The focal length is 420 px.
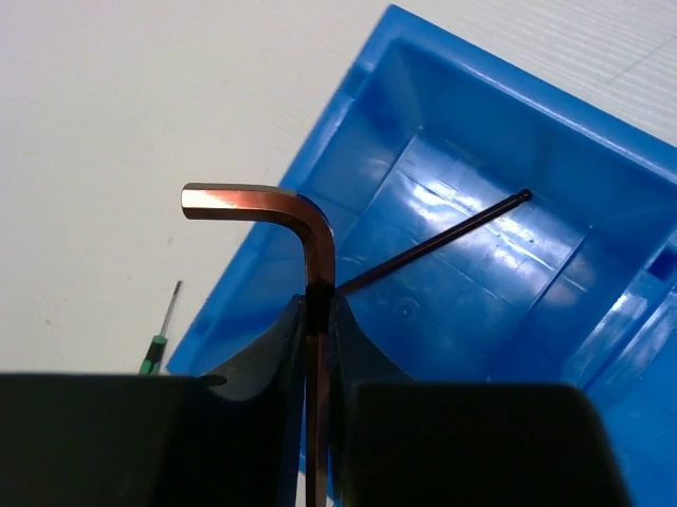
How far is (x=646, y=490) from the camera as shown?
9.39 inches

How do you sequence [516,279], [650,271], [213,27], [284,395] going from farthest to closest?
[213,27] → [516,279] → [650,271] → [284,395]

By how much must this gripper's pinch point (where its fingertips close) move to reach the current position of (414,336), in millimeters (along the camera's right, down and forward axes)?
(57, 35, 128)

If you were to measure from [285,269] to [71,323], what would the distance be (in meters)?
0.257

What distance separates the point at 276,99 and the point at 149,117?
11.7 cm

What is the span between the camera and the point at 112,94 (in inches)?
14.05

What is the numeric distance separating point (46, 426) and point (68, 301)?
407 millimetres

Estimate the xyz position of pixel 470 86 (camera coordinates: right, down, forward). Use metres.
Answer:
(0.058, -0.076, 0.180)

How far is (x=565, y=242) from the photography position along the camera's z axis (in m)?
0.250

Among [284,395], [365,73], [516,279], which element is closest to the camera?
[284,395]

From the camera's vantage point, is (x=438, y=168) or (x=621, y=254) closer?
(x=621, y=254)

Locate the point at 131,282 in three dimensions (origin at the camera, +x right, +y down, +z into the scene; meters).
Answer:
(-0.176, 0.019, 0.350)

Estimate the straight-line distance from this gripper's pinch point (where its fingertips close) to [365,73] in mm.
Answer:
107

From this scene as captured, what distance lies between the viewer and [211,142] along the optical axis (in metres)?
0.327

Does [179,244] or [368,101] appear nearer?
[368,101]

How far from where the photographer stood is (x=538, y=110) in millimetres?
163

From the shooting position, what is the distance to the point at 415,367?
276 mm

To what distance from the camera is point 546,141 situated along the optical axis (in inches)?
7.15

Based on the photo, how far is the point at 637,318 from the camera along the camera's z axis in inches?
5.88

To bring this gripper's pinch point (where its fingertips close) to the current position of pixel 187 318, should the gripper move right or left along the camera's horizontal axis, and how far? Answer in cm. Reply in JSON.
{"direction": "left", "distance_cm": 11.6}

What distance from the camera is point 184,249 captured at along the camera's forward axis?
0.334 m

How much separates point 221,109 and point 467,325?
0.245 metres

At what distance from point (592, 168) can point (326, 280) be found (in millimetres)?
130

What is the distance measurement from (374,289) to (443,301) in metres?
0.046

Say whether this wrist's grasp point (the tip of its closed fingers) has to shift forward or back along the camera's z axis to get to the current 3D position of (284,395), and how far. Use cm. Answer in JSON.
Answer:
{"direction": "back", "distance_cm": 8.5}

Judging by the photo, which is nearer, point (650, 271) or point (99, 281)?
point (650, 271)

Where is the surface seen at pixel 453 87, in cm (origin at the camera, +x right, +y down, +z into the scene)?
(5.3, -8.1, 19.2)
